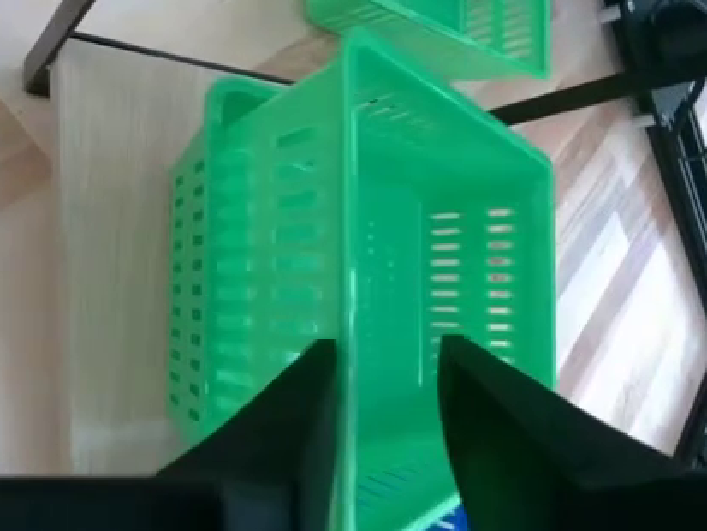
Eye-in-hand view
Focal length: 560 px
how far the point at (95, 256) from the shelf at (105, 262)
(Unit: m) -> Around 0.005 m
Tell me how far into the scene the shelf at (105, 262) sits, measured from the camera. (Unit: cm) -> Around 19.1 cm
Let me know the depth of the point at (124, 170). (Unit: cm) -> Around 19.2 cm
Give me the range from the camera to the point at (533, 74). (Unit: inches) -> Around 13.0 in
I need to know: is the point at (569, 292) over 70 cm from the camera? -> No
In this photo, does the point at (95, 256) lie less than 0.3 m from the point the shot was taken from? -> Yes
